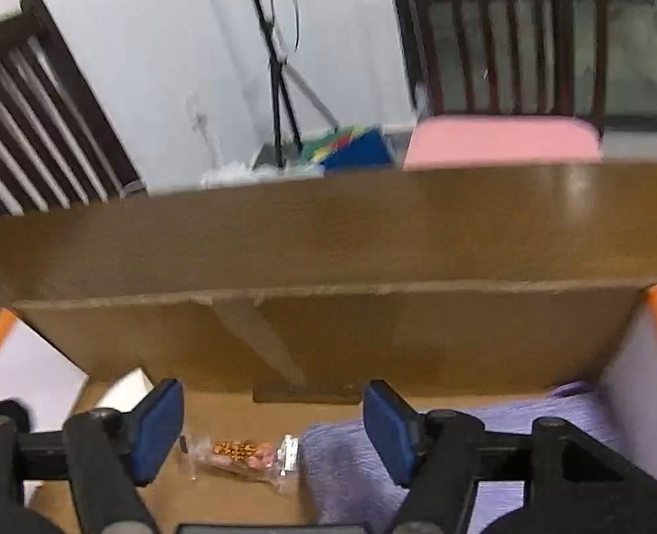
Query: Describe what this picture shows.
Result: A gripper with blue-padded fingers is held over an open cardboard box containing a small clear packet and a light purple cloth, with wooden chairs in the background.
Query: camera to the folded lilac fleece cloth at [501, 499] distance pls
Roughly is fine. Tell me briefly.
Result: Its depth is about 160 mm.
Query: Is the distance from the camera to the surface at [652, 53] greater than the distance to the surface at [488, 260]?
Result: Yes
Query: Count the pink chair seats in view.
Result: Just one.
Query: Measure the surface at [350, 232] to the surface at [151, 157], straight line. Roughly is fine. Tell me briefly.
Result: I'd say 1001 mm.
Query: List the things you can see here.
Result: A cardboard box, a clear packet with orange printing, a purple cloth, black gripper fingers with blue pads, dark slatted chairs, a pink seat and a black stand.
